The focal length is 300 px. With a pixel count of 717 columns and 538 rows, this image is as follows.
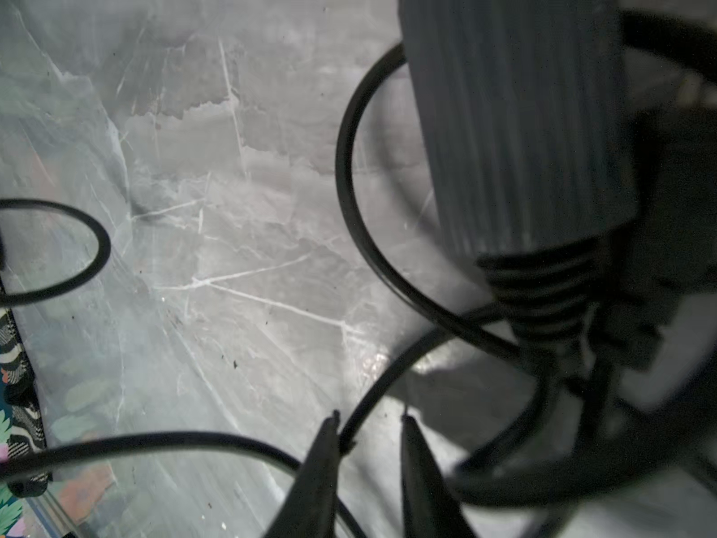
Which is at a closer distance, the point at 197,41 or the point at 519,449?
the point at 519,449

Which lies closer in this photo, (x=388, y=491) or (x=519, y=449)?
(x=519, y=449)

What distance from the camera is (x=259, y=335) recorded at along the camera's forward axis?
0.135 metres

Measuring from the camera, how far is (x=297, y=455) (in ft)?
0.450

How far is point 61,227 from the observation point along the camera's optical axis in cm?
22.7

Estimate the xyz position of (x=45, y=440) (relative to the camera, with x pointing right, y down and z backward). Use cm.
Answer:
(-36.9, 18.7, -36.4)

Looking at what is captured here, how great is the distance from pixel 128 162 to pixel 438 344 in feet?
0.599

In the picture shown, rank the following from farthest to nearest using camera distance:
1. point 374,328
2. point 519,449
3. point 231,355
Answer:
point 231,355 → point 374,328 → point 519,449

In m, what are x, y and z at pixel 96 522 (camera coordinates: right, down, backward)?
(-0.267, 0.239, -0.316)

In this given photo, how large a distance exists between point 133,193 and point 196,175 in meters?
0.060

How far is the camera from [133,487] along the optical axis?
0.810 ft

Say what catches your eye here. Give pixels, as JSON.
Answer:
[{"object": "cord strand", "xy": [368, 402]}]

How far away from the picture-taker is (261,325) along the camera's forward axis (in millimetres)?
133

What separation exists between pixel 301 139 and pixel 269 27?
0.037m

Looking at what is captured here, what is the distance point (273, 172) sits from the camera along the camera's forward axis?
11.4cm

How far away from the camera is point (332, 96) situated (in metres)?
0.096

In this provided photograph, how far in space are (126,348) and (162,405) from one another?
0.152 feet

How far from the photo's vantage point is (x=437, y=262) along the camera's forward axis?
0.292ft
